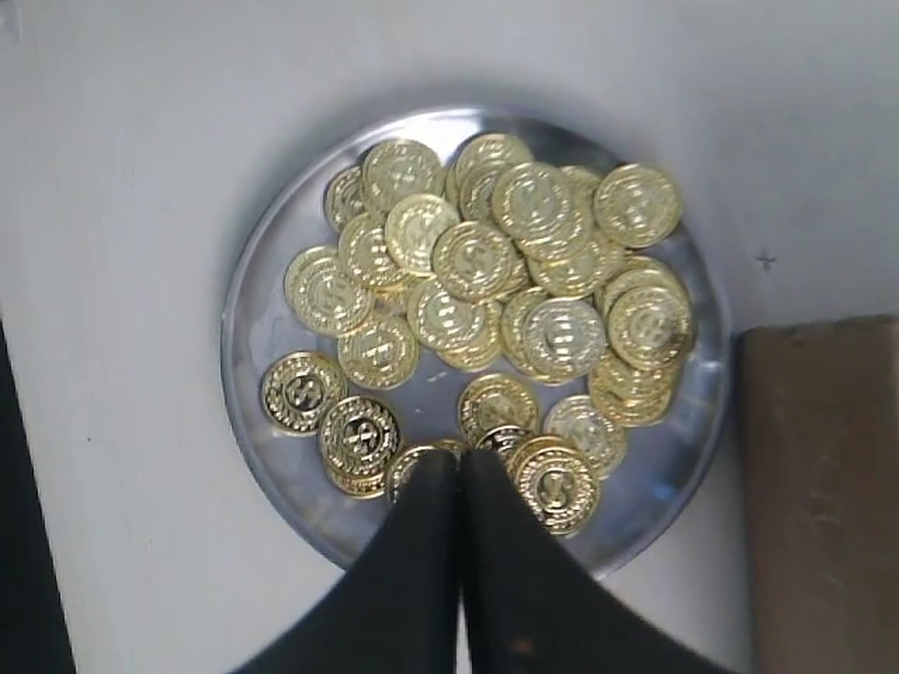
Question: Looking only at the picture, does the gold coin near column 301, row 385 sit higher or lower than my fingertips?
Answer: Higher

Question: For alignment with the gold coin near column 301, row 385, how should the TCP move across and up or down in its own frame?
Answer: 59 mm to the left / 54 mm down

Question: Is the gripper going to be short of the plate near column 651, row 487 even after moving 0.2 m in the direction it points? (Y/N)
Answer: N

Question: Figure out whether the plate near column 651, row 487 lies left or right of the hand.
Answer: Right

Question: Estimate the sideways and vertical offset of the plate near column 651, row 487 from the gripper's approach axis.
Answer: 80 mm to the right / 87 mm down

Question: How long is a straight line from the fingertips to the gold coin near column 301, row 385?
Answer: Approx. 173 mm

